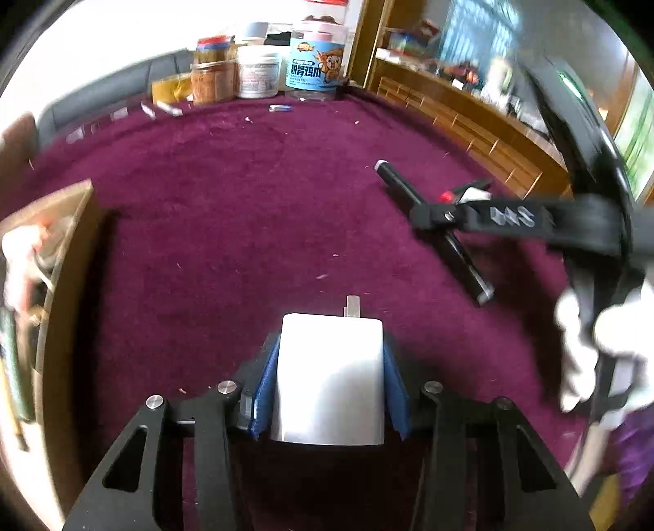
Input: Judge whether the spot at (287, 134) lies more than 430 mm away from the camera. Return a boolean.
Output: false
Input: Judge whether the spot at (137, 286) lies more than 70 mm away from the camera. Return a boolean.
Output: true
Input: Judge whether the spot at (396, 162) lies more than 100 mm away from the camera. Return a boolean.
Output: true
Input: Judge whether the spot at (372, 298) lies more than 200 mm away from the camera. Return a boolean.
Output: false
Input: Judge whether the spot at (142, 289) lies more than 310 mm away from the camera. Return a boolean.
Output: false
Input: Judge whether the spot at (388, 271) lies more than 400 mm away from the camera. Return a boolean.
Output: false
